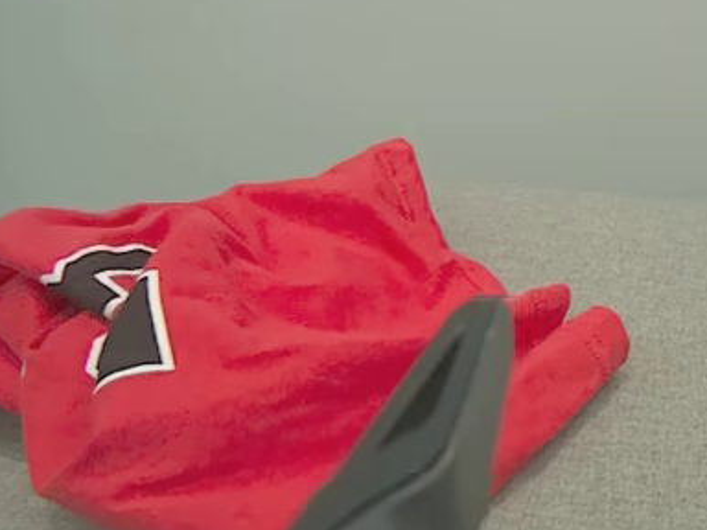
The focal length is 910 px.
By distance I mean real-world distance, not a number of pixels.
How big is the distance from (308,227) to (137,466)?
0.472ft

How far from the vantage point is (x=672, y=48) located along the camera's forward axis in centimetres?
68.7

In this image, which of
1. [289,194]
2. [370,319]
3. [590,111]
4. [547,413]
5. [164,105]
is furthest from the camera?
[164,105]

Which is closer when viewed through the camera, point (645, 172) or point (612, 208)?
point (612, 208)

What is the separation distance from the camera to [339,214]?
38.5cm

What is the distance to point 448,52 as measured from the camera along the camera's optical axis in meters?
0.760

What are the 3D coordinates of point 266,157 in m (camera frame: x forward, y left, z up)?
(0.864, 0.072, 0.095)

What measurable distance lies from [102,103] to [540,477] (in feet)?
2.325

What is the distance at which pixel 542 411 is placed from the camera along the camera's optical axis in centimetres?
28.2

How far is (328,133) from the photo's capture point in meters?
0.832

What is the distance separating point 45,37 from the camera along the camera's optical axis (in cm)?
88.7

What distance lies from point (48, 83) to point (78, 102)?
0.093ft

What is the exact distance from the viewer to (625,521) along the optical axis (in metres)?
0.254

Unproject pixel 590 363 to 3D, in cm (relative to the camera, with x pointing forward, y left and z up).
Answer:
(29.4, -7.6, -3.3)

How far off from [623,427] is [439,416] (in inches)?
8.54

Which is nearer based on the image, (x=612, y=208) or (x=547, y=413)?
(x=547, y=413)

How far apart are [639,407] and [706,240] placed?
139mm

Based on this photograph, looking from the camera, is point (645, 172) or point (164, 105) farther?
point (164, 105)

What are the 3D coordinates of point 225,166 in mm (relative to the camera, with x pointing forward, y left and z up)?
(884, 108, 88)

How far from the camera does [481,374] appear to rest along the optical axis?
95mm

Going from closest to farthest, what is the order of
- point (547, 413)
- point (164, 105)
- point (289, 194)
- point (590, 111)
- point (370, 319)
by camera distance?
point (547, 413)
point (370, 319)
point (289, 194)
point (590, 111)
point (164, 105)

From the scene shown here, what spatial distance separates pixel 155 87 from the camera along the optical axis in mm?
872

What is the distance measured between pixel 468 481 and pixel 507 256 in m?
0.322
